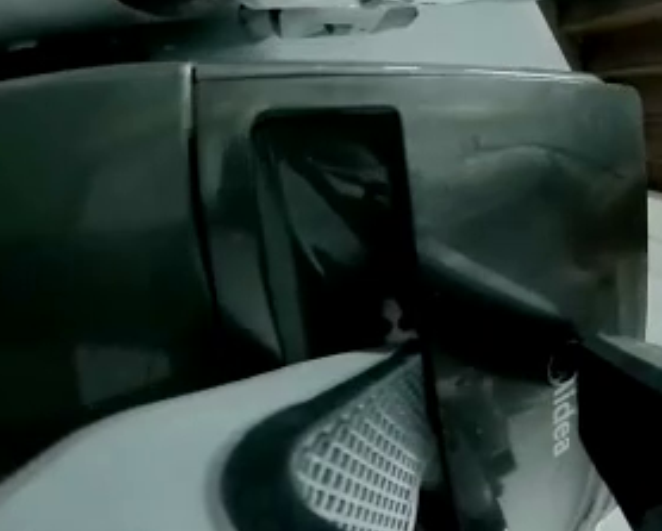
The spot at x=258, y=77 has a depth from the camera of 8 cm.
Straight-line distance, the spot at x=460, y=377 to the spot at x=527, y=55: 174 cm.
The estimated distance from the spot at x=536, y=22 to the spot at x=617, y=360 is 180 cm.
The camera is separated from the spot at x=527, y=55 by 129 cm.
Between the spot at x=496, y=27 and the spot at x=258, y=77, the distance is 166 cm.
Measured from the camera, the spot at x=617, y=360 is 6 cm away.
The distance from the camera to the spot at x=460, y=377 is 10 cm.
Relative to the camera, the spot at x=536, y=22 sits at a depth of 121 cm.
